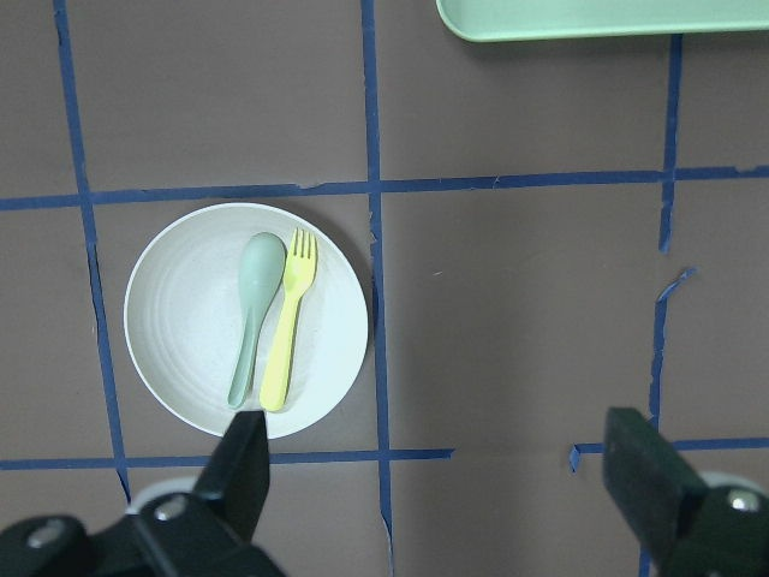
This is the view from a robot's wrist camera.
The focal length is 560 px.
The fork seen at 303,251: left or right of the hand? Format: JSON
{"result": "left"}
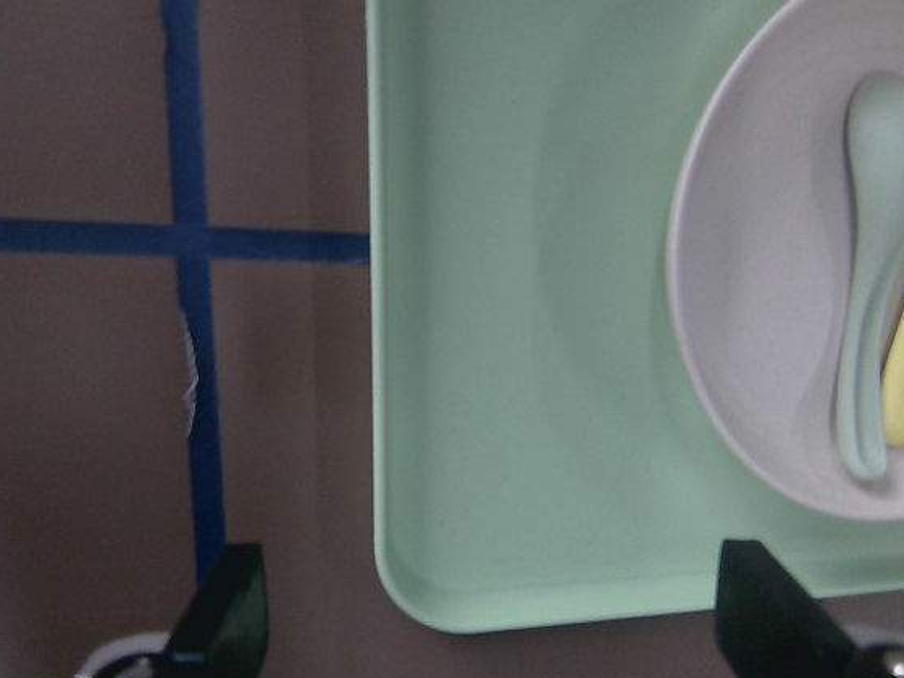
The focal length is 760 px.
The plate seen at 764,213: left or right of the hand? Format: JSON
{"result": "right"}
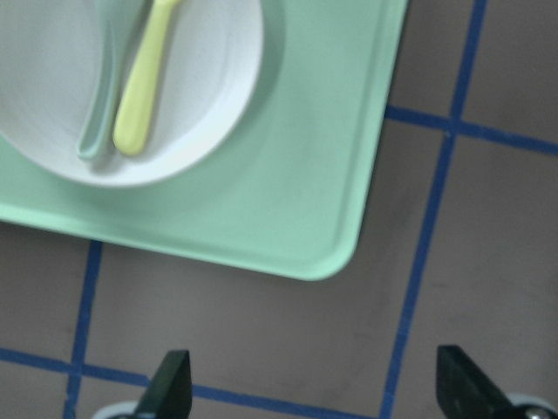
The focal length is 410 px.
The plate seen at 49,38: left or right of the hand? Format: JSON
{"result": "left"}
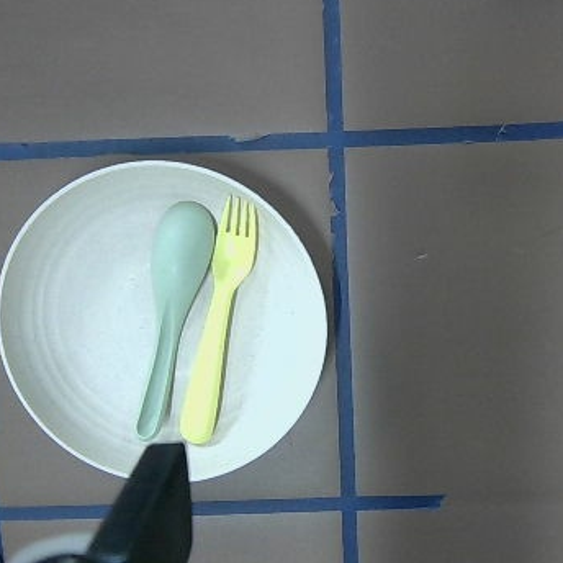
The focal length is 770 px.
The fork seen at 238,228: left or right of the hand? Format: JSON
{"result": "left"}
